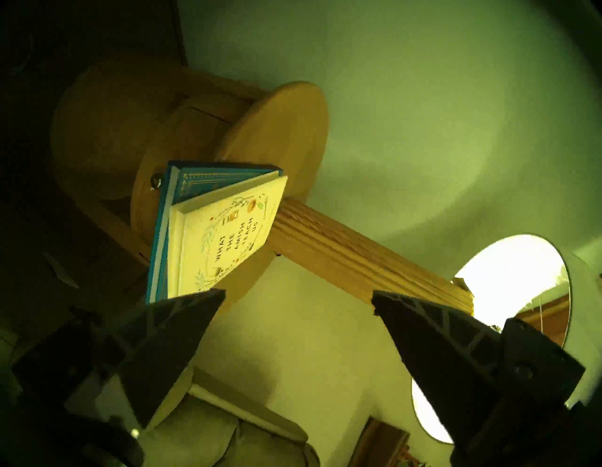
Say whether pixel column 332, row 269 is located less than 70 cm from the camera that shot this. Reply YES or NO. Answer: YES
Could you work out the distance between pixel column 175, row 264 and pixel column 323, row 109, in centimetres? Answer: 38.0 cm
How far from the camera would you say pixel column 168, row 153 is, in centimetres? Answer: 27.2 cm
